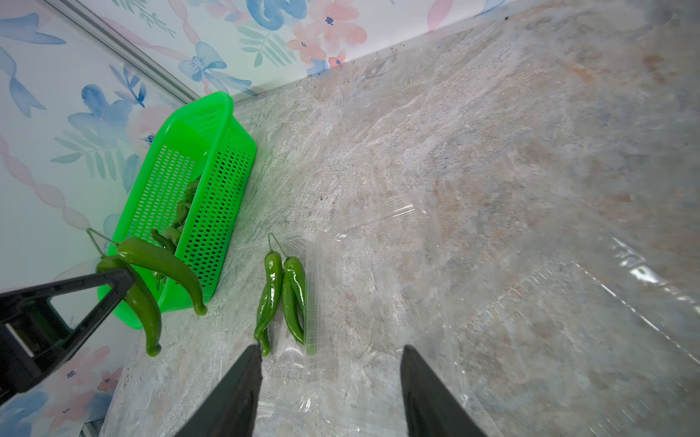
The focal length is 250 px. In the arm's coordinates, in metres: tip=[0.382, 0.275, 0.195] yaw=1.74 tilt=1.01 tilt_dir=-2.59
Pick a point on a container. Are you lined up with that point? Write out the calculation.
Container: pixel (577, 326)
Going straight down, the gripper lands at: (432, 348)
Offset right in the image ≈ 0.110 m
Offset up in the image ≈ 0.016 m
Image right, in the arm's axes = (cos(yaw), sin(yaw)) = (cos(1.74), sin(1.74)) = (-0.168, 0.986)
Image up, in the arm's axes = (-sin(yaw), cos(yaw)) = (-0.986, -0.168)
Move = offset right · image right + offset up · image up = 0.110 · (-0.168, 0.986) + 0.016 · (-0.986, -0.168) = (-0.034, 0.106) m
Target = tip + move = (0.382, 0.275) + (-0.034, 0.106) = (0.348, 0.381) m
Distance to move = √((-0.034)² + 0.106²) = 0.111 m
Lined up (within 0.02 m)? 0.111 ≥ 0.02, so no
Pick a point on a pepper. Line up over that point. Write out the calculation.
Pepper: pixel (137, 251)
Going straight down, the gripper lands at: (432, 348)
Offset right in the image ≈ -0.209 m
Offset up in the image ≈ 0.073 m
Image right, in the arm's axes = (cos(yaw), sin(yaw)) = (cos(1.74), sin(1.74)) = (-0.168, 0.986)
Image up, in the arm's axes = (-sin(yaw), cos(yaw)) = (-0.986, -0.168)
Move = offset right · image right + offset up · image up = -0.209 · (-0.168, 0.986) + 0.073 · (-0.986, -0.168) = (-0.037, -0.218) m
Target = tip + move = (0.382, 0.275) + (-0.037, -0.218) = (0.345, 0.057) m
Distance to move = √((-0.037)² + (-0.218)²) = 0.221 m
Lined up before the move (within 0.02 m)? 0.221 ≥ 0.02, so no
